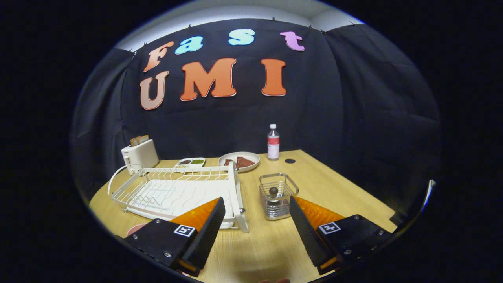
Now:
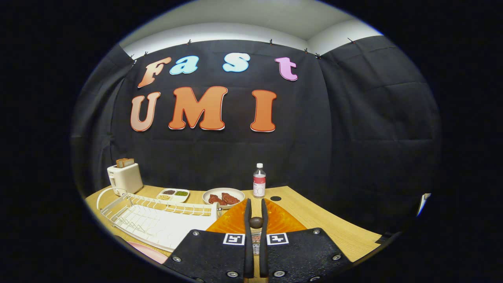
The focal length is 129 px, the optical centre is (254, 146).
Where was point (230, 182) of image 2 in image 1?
[244, 146]
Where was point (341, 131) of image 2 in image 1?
[352, 99]
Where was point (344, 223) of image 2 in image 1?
[356, 188]
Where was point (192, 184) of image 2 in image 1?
[207, 152]
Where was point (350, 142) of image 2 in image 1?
[360, 110]
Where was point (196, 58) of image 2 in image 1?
[200, 37]
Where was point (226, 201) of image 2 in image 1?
[242, 164]
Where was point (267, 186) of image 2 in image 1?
[281, 148]
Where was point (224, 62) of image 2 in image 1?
[230, 37]
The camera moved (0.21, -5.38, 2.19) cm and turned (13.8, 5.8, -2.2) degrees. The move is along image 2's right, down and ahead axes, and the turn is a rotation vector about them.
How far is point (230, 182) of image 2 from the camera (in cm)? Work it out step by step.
Match in image 1: (244, 146)
Lens distortion: too large to triangulate
Depth by eye ≈ 71.0 cm
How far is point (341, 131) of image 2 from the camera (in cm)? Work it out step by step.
Match in image 1: (352, 99)
Lens distortion: too large to triangulate
Depth by eye ≈ 77.8 cm
